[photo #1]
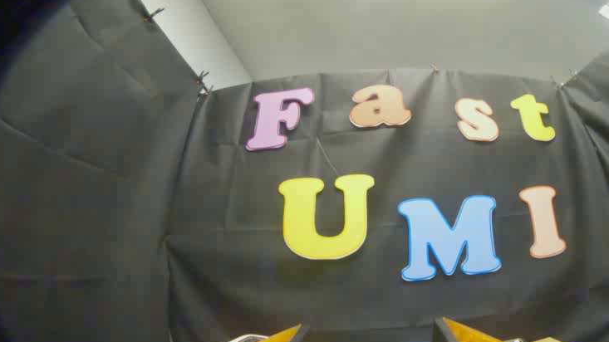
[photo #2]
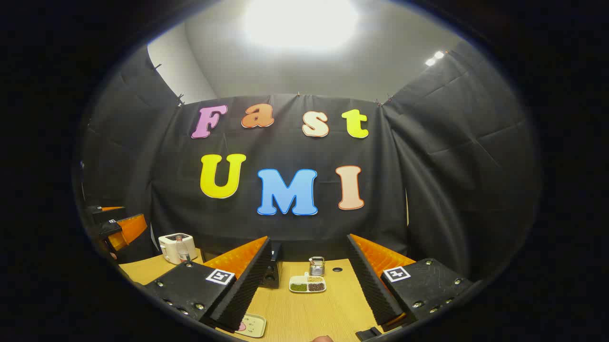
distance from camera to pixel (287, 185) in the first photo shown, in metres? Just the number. 1.014
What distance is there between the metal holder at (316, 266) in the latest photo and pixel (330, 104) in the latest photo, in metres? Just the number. 1.137
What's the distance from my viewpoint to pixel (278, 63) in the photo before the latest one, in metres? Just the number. 2.605
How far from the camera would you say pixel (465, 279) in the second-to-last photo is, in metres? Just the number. 0.694
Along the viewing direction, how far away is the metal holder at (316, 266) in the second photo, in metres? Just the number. 0.583
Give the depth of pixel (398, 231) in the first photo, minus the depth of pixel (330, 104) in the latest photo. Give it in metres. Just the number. -0.149
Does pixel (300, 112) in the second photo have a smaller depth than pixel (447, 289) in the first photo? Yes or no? No
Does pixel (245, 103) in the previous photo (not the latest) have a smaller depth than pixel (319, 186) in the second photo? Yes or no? No
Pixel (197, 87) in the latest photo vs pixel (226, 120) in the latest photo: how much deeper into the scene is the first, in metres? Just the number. 0.581
